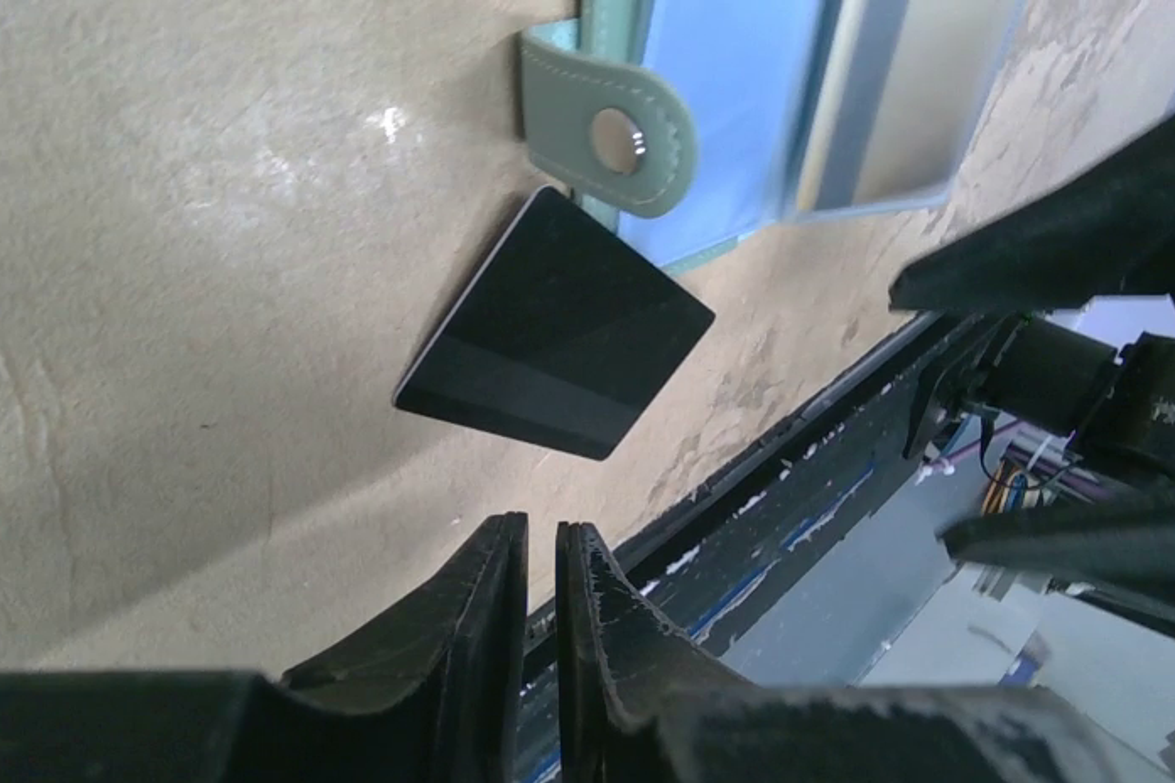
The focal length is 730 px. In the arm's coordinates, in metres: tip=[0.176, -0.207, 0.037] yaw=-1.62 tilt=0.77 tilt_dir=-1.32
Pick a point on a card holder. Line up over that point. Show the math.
Card holder: pixel (730, 117)
Going straight down, the gripper lands at: (450, 453)
Offset right in the image ≈ 0.076 m
Offset up in the image ≈ 0.064 m
Image right, in the arm's axes = (cos(yaw), sin(yaw)) = (cos(-1.62), sin(-1.62)) = (-0.049, -0.999)
Image up, in the arm's axes = (-sin(yaw), cos(yaw)) = (0.999, -0.049)
Move = offset right * image right + offset up * image up = 0.076 * (-0.049, -0.999) + 0.064 * (0.999, -0.049) = (0.060, -0.079) m
Goal = tip + move = (0.176, -0.207) + (0.060, -0.079) = (0.236, -0.286) m
Distance to move = sqrt(0.060^2 + (-0.079)^2) = 0.099 m
Already lined up (within 0.02 m)? 0.099 >= 0.02, so no
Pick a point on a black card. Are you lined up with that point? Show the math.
Black card: pixel (571, 329)
Going straight down, the gripper lands at: (450, 453)
Offset right in the image ≈ 0.032 m
Offset up in the image ≈ 0.023 m
Image right, in the arm's axes = (cos(yaw), sin(yaw)) = (cos(-1.62), sin(-1.62)) = (-0.049, -0.999)
Image up, in the arm's axes = (-sin(yaw), cos(yaw)) = (0.999, -0.049)
Move = offset right * image right + offset up * image up = 0.032 * (-0.049, -0.999) + 0.023 * (0.999, -0.049) = (0.021, -0.033) m
Goal = tip + move = (0.176, -0.207) + (0.021, -0.033) = (0.197, -0.240) m
Distance to move = sqrt(0.021^2 + (-0.033)^2) = 0.039 m
Lined up (within 0.02 m)? 0.039 >= 0.02, so no
